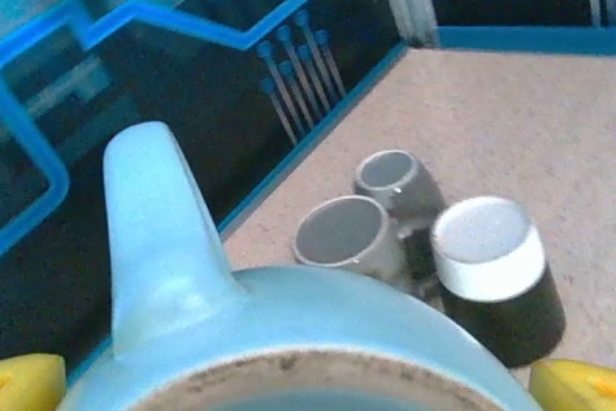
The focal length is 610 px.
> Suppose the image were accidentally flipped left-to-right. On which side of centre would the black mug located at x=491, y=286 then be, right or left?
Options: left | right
left
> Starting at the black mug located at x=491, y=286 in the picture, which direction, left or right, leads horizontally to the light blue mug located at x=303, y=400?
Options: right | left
left
